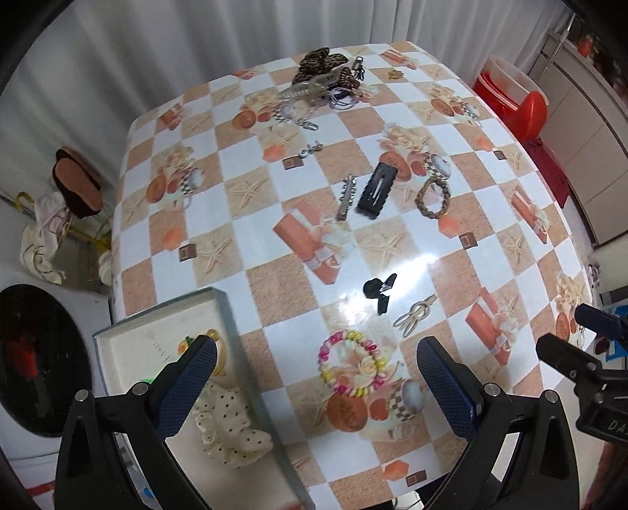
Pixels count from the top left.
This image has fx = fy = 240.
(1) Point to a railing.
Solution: I don't see any railing in this image.
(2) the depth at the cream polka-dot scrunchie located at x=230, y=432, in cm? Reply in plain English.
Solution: The cream polka-dot scrunchie located at x=230, y=432 sits about 17.1 cm away.
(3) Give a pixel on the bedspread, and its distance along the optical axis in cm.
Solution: I don't see the bedspread anywhere in the frame.
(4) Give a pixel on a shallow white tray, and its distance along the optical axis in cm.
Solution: x=118, y=345, 23.6 cm
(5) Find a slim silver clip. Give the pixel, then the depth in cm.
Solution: x=346, y=197, 28.1 cm
